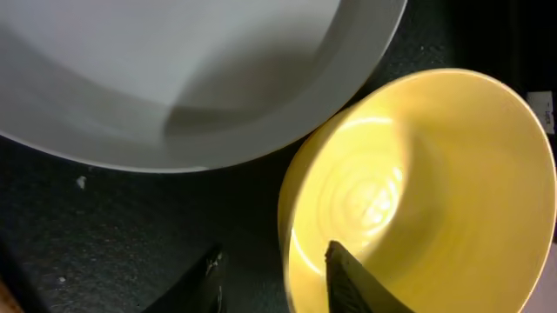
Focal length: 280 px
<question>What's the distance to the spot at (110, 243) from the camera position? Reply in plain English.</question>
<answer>Maybe 11.7 centimetres.</answer>
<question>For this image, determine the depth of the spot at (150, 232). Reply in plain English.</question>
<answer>Roughly 12.1 centimetres from the viewpoint.</answer>
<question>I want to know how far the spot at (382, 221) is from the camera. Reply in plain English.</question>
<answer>The spot at (382, 221) sits about 14.8 centimetres away.</answer>
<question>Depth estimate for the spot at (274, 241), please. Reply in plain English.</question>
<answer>It's 13.9 centimetres away.</answer>
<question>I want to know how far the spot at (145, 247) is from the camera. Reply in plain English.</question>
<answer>It's 12.1 centimetres away.</answer>
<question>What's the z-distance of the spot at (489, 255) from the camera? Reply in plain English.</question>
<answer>12.8 centimetres from the camera.</answer>
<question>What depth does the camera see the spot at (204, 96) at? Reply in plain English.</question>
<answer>Estimated at 11.8 centimetres.</answer>
